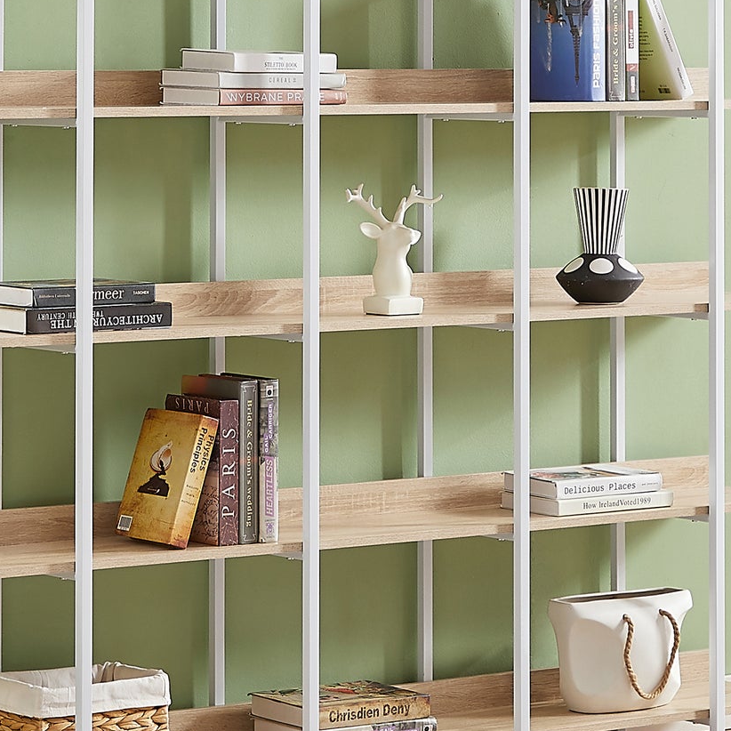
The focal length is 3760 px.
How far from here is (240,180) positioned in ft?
24.1

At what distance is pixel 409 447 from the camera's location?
773 cm

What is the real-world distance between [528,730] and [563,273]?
3.11ft

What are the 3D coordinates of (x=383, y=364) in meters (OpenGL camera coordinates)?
(0.04, 0.00, -7.66)

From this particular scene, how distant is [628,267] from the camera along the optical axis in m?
7.63

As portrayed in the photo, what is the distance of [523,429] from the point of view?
7.33 meters

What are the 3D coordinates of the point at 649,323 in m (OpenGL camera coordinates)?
(0.62, 0.09, -8.25)

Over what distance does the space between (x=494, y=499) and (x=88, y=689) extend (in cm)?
152

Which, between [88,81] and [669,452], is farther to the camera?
[669,452]

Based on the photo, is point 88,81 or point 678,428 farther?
point 678,428

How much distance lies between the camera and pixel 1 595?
699cm

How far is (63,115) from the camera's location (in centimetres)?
646

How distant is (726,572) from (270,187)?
1647 millimetres

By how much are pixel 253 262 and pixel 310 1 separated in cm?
74

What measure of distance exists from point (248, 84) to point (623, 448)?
171 cm

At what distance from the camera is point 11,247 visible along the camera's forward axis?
22.9 feet

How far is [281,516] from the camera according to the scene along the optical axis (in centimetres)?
739

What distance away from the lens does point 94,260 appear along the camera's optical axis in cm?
717

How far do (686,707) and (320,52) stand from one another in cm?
157

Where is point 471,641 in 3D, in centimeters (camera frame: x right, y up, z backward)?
(22, -58, -792)
